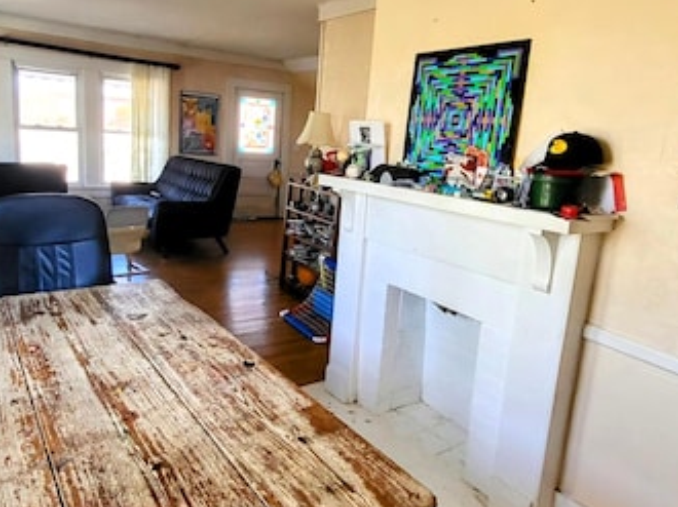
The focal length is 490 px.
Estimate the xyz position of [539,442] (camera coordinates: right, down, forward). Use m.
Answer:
(0.68, 0.64, 1.77)

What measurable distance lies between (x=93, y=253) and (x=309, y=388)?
130 centimetres

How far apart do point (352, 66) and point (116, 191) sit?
3.55 metres

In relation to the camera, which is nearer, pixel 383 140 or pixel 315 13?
pixel 383 140

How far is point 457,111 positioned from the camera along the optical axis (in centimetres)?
202

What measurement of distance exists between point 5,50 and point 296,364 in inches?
191

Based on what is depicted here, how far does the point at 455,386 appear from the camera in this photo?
95.9 inches

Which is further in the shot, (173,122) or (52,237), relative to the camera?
(173,122)

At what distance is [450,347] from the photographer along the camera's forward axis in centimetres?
244

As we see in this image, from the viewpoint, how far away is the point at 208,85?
6.51 meters

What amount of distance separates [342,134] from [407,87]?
1.71 metres

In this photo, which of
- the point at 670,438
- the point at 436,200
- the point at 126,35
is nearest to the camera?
the point at 670,438

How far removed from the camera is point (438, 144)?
2.12 m

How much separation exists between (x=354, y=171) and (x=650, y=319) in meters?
1.36

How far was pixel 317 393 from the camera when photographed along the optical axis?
2602mm

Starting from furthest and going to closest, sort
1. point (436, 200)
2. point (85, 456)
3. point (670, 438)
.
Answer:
point (436, 200) > point (670, 438) > point (85, 456)

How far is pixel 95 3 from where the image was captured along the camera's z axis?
4.23 metres

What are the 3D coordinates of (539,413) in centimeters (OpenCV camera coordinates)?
(67, 54, 176)

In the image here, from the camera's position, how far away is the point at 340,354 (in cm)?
257

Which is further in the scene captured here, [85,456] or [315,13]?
[315,13]

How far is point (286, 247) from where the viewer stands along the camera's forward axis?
4.18 meters

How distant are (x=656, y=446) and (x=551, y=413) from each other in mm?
293

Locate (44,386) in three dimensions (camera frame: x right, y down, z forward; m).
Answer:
(-0.70, 0.31, 1.14)
